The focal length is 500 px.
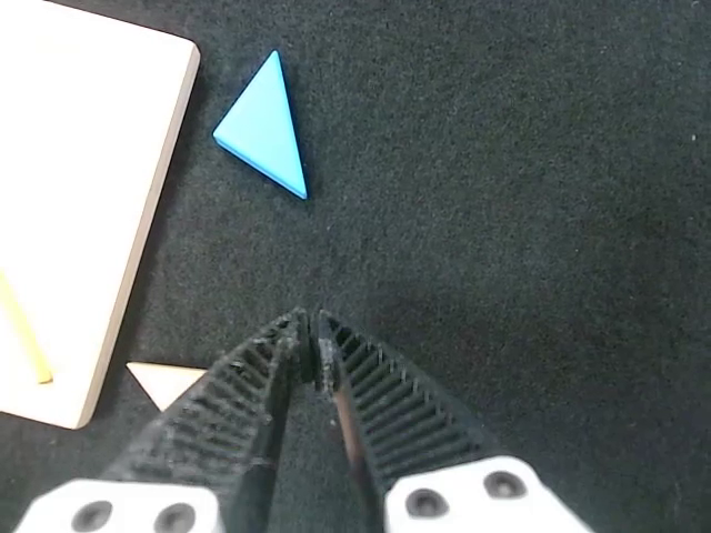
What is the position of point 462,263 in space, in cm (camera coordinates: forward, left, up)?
(16.2, -3.6, -0.1)

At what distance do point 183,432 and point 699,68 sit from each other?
0.654 feet

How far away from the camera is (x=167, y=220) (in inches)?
6.21

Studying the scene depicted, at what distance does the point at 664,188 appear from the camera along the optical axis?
0.554ft

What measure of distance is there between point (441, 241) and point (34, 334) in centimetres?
12.4

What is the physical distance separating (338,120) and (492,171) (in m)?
0.053

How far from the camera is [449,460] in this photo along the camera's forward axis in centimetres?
8.6

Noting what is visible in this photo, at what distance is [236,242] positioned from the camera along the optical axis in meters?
0.158

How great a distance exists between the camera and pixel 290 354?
0.119 meters

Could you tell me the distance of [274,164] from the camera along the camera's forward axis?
0.154 meters

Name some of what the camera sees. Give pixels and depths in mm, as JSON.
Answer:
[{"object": "tan triangle", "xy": [168, 383], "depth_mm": 146}, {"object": "light blue triangle", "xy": [264, 127], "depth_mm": 155}]

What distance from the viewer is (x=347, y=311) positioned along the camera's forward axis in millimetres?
157

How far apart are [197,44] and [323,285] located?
0.292 ft

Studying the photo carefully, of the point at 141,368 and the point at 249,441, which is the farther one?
the point at 141,368

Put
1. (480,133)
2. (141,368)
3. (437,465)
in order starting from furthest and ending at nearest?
(480,133), (141,368), (437,465)

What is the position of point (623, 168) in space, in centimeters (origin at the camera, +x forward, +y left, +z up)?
(16.9, -9.2, 3.0)

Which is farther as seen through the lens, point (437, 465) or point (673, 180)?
point (673, 180)

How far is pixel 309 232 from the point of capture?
6.29 inches
